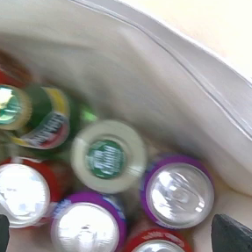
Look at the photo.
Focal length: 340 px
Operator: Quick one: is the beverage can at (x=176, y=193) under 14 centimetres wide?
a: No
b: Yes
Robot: b
